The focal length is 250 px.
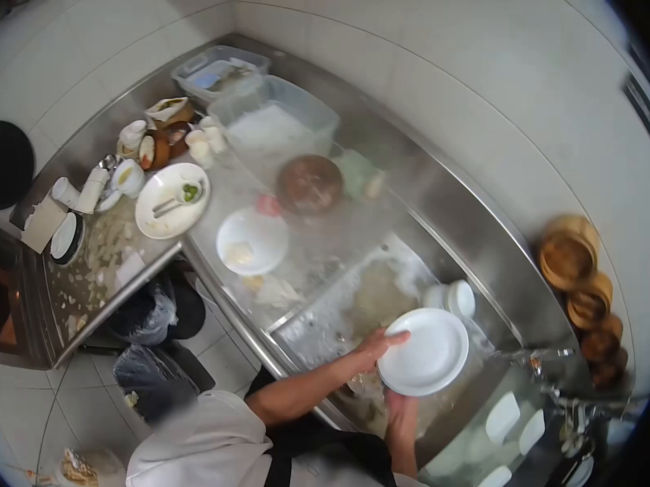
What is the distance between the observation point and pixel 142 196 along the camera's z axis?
618 mm

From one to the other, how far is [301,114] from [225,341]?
114.4 cm

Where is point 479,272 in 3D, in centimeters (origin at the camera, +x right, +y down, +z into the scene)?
(45.5, 8.8, 63.3)

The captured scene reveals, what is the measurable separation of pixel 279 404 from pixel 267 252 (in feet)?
1.215

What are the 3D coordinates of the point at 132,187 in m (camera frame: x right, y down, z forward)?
(-0.623, -0.181, 0.627)

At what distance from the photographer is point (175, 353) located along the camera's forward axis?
48.07 inches

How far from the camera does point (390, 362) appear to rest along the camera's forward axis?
0.462 m

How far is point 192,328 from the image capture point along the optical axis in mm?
1227

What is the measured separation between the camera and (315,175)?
535mm

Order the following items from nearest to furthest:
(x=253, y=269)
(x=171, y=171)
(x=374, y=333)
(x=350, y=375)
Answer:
(x=350, y=375) → (x=374, y=333) → (x=253, y=269) → (x=171, y=171)

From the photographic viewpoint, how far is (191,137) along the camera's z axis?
0.684 metres

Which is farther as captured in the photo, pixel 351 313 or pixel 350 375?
pixel 351 313

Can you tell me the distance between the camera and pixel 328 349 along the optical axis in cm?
68.7

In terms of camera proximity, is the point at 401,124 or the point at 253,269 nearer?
the point at 401,124

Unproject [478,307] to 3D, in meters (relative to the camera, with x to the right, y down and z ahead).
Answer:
(0.553, 0.229, 0.757)

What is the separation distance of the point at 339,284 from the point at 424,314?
0.304 metres

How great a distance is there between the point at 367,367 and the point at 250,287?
0.334m

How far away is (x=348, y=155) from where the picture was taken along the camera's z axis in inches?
28.03

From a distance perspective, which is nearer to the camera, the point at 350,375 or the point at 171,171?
the point at 350,375

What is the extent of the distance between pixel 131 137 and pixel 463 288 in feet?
3.958

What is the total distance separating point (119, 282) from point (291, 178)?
1.942 ft

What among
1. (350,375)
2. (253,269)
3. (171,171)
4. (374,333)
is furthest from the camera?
(171,171)

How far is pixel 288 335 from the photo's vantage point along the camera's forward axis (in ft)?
2.220
